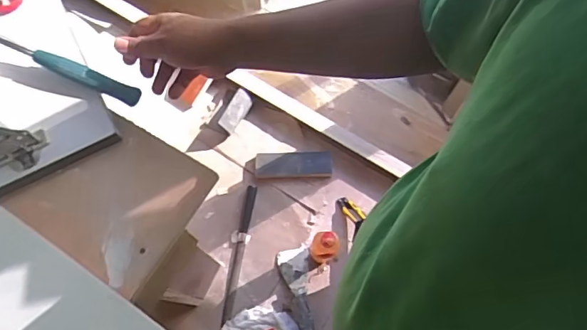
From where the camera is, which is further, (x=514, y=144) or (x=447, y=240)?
(x=447, y=240)

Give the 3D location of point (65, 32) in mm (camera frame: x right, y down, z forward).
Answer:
(-587, -343, 1233)

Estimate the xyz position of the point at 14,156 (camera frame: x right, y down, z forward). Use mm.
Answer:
(-307, -9, 526)

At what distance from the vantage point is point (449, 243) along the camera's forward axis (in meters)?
0.278

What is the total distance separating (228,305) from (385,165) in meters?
0.457

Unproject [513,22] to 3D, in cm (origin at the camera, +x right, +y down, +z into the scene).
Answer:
(12.6, -8.2, 27.4)

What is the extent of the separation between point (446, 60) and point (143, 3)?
156.3cm

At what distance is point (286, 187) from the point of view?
3.544 feet

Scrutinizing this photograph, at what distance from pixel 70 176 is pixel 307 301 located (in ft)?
1.991

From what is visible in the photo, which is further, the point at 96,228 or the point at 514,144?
the point at 96,228

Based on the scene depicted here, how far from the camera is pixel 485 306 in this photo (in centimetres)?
25.5

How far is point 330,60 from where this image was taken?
50.4 cm

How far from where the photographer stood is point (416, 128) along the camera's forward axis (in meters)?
1.495

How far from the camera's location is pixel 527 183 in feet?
0.756

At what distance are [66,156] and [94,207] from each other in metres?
0.067

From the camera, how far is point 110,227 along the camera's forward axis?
528 mm

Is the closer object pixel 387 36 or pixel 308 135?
pixel 387 36

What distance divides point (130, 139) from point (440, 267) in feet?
1.296

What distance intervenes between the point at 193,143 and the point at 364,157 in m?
0.406

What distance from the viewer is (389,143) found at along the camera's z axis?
150.4cm

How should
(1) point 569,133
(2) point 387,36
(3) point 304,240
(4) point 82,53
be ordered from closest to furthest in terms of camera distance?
1. (1) point 569,133
2. (2) point 387,36
3. (3) point 304,240
4. (4) point 82,53

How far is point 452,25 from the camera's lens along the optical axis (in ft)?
1.272

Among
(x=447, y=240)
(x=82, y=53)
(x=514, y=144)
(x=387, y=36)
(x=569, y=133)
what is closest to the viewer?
(x=569, y=133)
